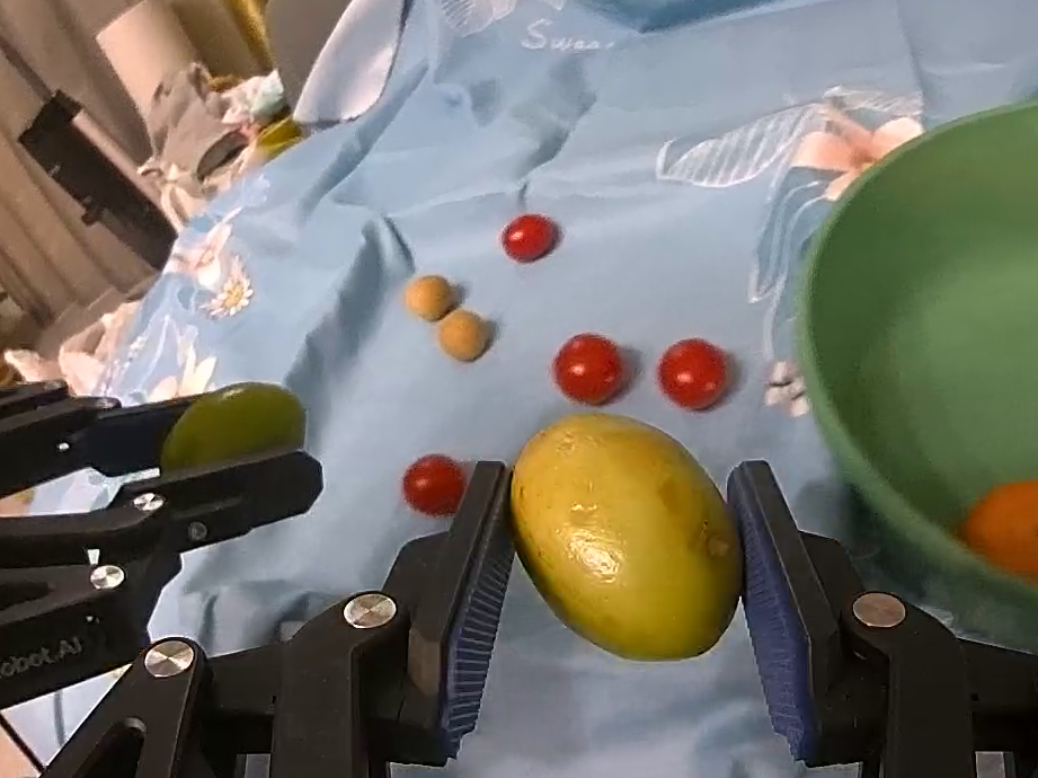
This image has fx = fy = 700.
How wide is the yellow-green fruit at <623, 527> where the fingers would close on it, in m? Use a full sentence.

A gripper closing on the yellow-green fruit at <623, 527> needs an opening of about 0.032 meters.

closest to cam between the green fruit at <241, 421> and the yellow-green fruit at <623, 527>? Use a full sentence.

Between the yellow-green fruit at <623, 527> and the green fruit at <241, 421>, the nearer to the camera turns out to be the yellow-green fruit.

